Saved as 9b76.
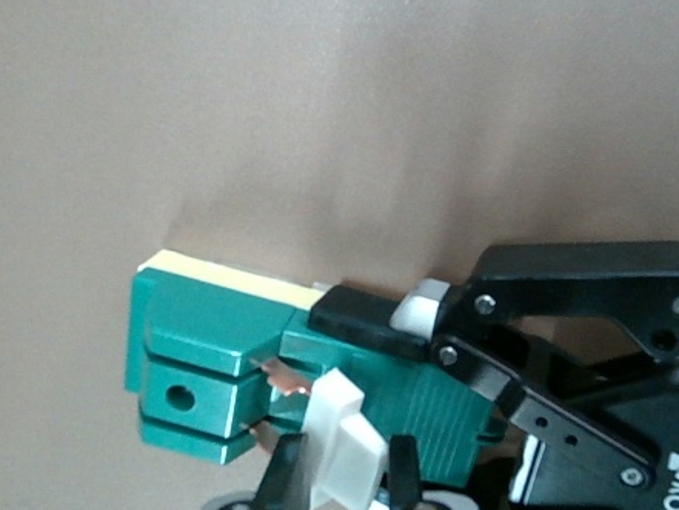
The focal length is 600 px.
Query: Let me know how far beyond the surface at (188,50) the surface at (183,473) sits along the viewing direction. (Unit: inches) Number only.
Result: 2.0
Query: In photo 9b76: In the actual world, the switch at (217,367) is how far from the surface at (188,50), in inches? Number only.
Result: 3.8
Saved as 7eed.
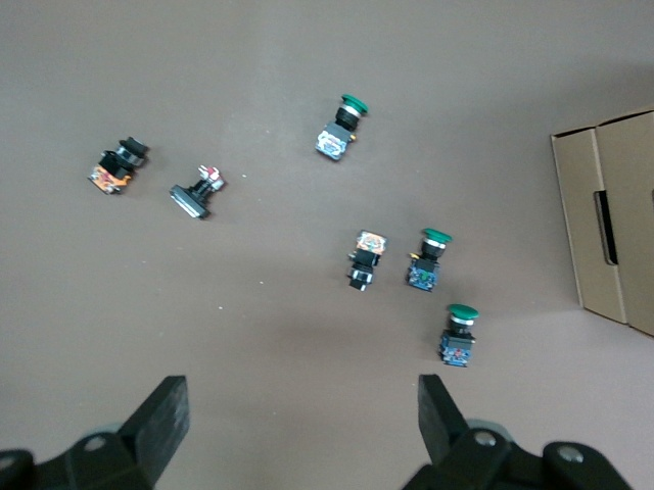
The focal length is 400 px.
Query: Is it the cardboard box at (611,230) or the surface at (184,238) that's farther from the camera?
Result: surface at (184,238)
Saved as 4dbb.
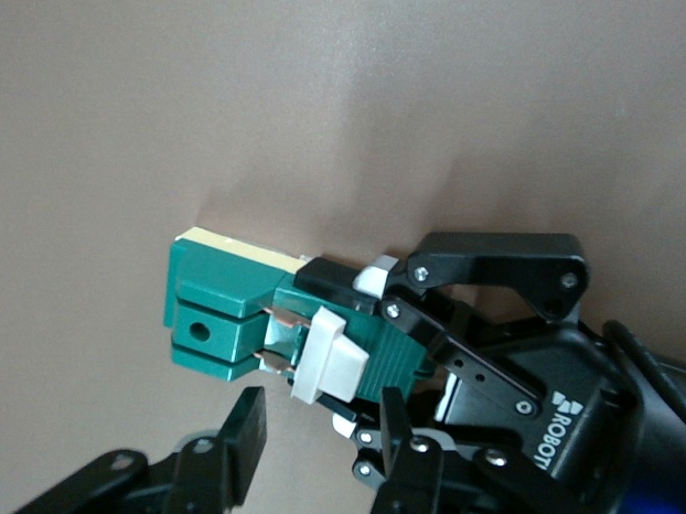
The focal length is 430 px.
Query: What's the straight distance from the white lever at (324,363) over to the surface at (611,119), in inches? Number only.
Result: 5.6
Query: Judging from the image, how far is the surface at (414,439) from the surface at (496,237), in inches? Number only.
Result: 3.0
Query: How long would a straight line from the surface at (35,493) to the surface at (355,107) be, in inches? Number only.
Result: 13.2
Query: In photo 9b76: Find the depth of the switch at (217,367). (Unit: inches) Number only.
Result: 6.5
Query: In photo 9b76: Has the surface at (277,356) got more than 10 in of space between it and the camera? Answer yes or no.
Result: No.
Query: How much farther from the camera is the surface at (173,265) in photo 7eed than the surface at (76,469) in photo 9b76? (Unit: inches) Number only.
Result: 11.5
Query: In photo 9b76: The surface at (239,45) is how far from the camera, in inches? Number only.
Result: 7.2
